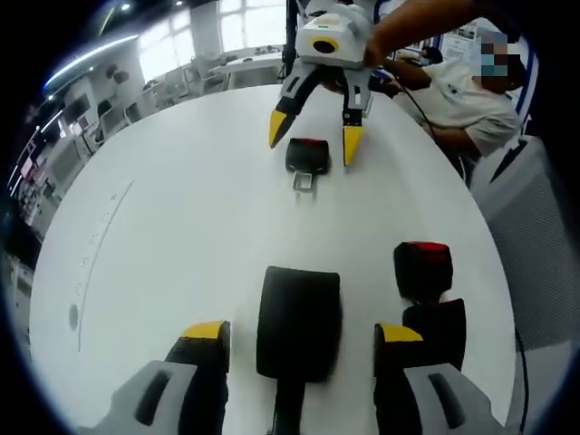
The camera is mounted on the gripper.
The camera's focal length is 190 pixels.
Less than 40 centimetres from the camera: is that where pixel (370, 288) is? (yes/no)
Yes.
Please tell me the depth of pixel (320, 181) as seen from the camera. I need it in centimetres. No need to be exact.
21 centimetres.
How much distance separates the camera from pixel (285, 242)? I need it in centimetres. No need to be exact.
17 centimetres.
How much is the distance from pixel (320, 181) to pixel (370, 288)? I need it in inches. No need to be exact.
5 inches.
